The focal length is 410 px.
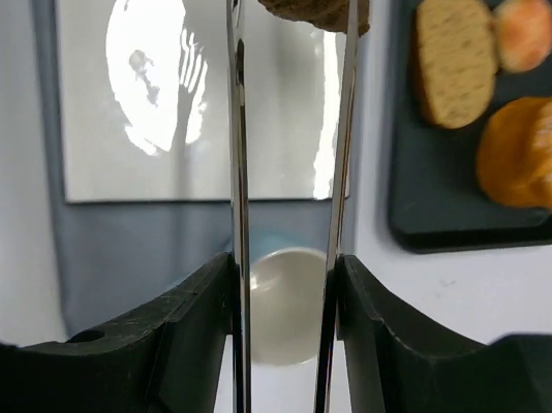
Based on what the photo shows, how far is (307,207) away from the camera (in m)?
0.342

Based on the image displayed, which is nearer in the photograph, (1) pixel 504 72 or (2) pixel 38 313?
(2) pixel 38 313

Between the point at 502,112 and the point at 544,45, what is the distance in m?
0.065

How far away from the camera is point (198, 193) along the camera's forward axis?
0.314 metres

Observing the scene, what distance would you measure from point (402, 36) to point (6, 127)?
1.014 feet

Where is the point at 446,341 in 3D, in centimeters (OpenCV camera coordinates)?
(3.1, 2.4, 7.1)

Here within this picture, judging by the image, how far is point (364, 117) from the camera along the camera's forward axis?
35.5cm

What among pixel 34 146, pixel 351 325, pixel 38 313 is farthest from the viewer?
pixel 38 313

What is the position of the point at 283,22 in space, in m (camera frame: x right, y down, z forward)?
(0.006, -0.140, 0.308)

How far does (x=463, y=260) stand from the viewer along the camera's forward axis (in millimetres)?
413

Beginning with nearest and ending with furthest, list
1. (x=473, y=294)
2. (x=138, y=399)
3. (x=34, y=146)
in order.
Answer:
1. (x=138, y=399)
2. (x=34, y=146)
3. (x=473, y=294)

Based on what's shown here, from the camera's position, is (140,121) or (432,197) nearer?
(140,121)

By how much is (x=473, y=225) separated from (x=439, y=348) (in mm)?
386

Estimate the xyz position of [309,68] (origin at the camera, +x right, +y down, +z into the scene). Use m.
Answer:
(0.027, -0.108, 0.319)

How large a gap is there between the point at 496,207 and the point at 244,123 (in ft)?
0.925

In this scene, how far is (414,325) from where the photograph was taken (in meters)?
0.081

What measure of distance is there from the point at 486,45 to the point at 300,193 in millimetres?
213

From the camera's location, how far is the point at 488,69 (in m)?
0.353

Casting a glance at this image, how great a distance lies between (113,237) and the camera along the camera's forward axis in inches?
12.21

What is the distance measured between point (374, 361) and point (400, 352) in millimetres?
18

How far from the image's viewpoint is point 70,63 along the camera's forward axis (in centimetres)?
27.9

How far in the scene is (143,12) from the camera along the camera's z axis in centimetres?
28.4
